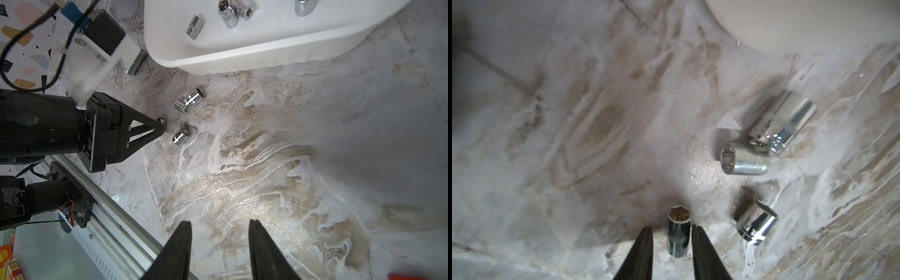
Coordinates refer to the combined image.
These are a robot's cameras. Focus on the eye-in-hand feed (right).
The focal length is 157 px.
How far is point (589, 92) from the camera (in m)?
0.069
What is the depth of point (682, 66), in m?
0.071
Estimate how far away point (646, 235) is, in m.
0.085
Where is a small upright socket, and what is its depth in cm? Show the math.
Pixel: (678, 232)
Endpoints: (668, 231), (690, 231)
Size in pixels = 690 − 668 = 22 px
Real size ≈ 1.3 cm
Depth = focal length × real size ÷ size in pixels = 157 × 1.3 ÷ 22 = 9.3 cm
